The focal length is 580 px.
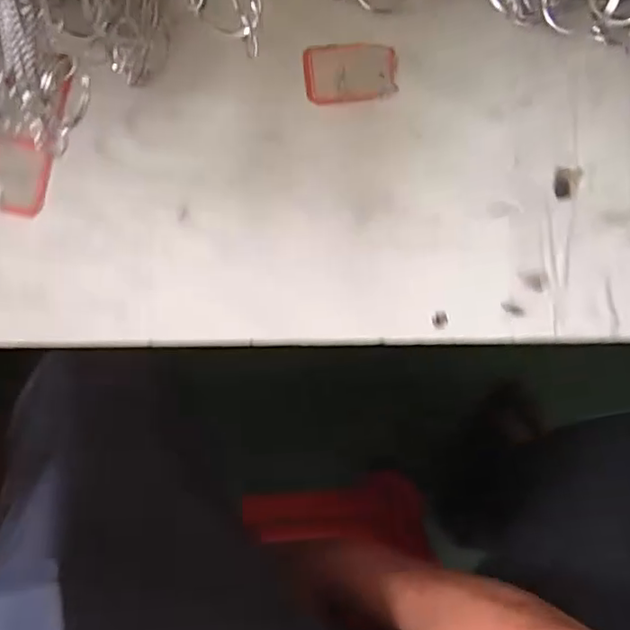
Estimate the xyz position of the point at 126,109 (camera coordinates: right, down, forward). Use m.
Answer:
(-0.071, -0.078, 0.221)

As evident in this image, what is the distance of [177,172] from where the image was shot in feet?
0.74

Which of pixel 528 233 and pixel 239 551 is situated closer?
pixel 528 233

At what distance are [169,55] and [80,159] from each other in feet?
0.17

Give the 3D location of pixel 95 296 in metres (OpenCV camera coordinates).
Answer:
(-0.083, -0.007, 0.221)

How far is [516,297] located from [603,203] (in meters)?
0.05

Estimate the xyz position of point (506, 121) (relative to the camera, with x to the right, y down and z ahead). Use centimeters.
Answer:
(7.7, -7.8, 23.4)

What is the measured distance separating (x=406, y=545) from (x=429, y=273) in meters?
0.57

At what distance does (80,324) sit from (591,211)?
0.677 feet

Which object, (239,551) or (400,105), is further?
(239,551)

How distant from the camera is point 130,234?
22.4 centimetres

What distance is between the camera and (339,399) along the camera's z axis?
758 millimetres

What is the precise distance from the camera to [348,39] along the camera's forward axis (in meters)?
0.23

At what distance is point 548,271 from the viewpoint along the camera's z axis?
235 mm

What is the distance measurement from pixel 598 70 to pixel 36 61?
211 mm

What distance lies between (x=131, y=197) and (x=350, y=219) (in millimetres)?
85

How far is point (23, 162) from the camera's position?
0.22 metres

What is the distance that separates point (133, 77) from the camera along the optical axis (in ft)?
0.72

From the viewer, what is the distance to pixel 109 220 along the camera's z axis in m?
0.22

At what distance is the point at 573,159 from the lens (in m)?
0.23
